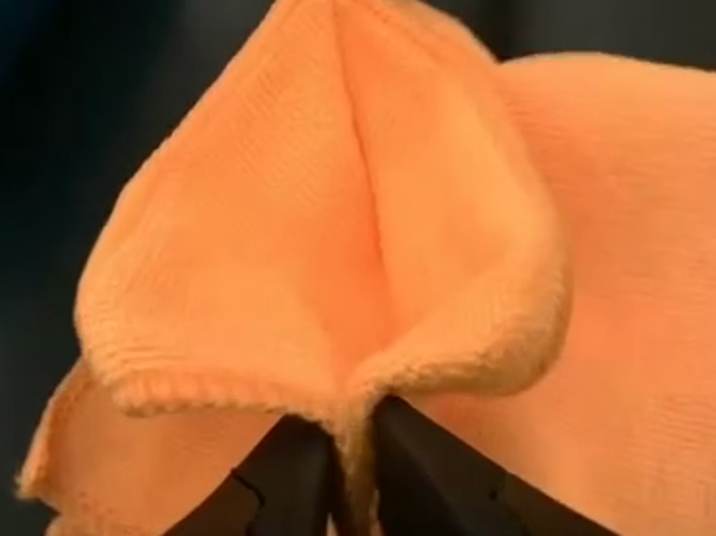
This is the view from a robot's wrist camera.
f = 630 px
the small tent at column 328, row 215 depth (from camera) (inches) = 5
